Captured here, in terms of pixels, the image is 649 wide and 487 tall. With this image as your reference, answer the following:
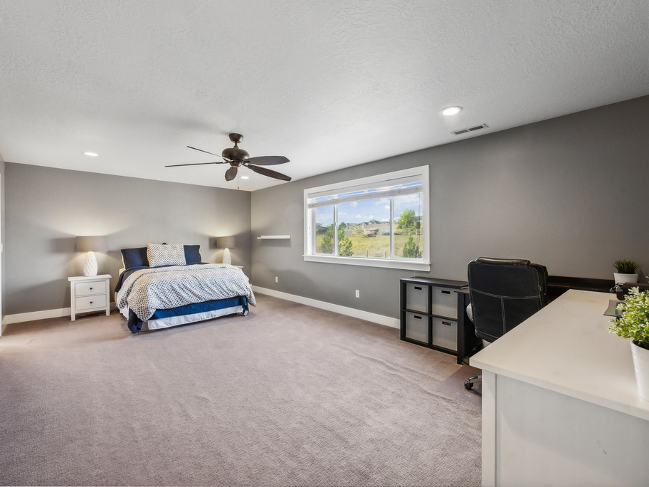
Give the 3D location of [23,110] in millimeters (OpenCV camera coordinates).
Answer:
(-2613, -1155, 2723)

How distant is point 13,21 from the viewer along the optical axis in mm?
1626

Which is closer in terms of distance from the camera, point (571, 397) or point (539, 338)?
point (571, 397)

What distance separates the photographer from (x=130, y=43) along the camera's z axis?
1803 millimetres

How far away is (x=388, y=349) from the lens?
3.29m

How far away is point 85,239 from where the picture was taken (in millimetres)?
4857

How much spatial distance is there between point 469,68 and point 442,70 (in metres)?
0.17

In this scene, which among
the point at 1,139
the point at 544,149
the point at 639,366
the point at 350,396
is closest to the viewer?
the point at 639,366

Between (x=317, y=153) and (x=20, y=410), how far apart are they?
11.7 ft

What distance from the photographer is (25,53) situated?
190cm

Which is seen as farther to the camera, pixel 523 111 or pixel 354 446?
pixel 523 111

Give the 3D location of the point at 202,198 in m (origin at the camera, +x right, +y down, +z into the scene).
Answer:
(-2.52, -0.94, 6.39)

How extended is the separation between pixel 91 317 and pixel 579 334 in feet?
19.7

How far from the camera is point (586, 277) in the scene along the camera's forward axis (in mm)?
2622

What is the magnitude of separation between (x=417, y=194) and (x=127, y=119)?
3.26 meters

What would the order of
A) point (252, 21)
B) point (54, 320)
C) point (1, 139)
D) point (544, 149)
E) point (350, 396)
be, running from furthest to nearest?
point (54, 320), point (1, 139), point (544, 149), point (350, 396), point (252, 21)

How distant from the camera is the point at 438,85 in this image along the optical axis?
7.28 feet

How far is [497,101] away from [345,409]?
2.67 m

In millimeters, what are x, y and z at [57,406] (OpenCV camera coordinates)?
(-1902, 1169, 2230)

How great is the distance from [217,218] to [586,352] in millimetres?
6504

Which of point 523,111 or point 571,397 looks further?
point 523,111

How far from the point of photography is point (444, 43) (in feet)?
5.74

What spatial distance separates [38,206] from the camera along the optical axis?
4731 mm
